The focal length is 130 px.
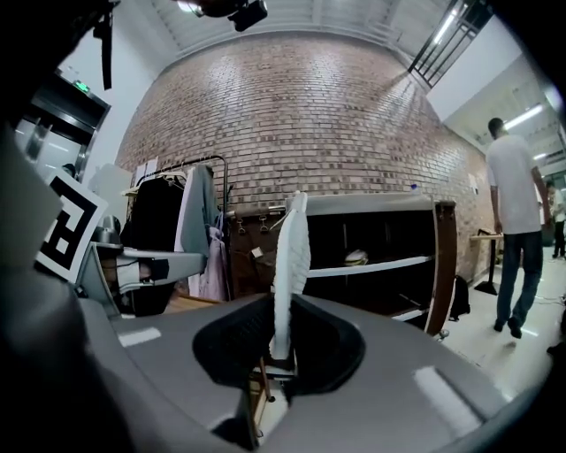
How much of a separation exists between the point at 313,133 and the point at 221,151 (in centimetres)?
84.7

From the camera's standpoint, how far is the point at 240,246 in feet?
1.900

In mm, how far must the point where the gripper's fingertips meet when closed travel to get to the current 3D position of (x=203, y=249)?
581

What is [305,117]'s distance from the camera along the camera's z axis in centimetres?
105.8

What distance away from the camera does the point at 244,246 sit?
1.889ft

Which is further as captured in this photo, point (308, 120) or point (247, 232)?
point (308, 120)

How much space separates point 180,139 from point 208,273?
1496 mm

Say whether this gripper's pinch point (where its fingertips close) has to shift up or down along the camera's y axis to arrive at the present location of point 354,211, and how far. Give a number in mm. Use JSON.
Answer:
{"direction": "up", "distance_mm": 111}

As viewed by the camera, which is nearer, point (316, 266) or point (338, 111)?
point (316, 266)

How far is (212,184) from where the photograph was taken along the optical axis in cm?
86.7

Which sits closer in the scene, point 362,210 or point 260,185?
point 362,210

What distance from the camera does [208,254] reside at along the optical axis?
0.564 meters

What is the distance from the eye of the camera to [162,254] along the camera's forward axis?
0.328 ft

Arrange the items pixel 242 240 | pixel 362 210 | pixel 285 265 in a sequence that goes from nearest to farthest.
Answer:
1. pixel 285 265
2. pixel 362 210
3. pixel 242 240

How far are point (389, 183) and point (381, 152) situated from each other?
31.7 centimetres

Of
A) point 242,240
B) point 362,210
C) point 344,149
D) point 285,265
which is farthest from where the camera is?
point 344,149

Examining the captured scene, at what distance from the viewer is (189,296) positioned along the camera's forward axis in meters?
0.508

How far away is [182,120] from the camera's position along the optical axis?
1.126 m

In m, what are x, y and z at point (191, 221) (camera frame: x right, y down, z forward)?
(-0.437, -0.017, 0.554)

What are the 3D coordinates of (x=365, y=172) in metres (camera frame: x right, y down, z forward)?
(0.698, -0.451, 1.006)

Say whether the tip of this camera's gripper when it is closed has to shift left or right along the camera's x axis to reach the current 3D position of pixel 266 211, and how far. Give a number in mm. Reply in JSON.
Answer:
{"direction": "left", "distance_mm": 67}

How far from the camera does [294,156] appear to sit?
3.391 ft

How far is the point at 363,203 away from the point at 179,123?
2.066m

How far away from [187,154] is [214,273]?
124.4cm

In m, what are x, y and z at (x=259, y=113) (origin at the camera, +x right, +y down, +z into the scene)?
(-0.245, -1.098, 1.078)

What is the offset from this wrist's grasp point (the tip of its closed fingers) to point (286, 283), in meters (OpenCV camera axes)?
(0.008, -0.009, -0.010)

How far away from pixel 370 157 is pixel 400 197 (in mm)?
776
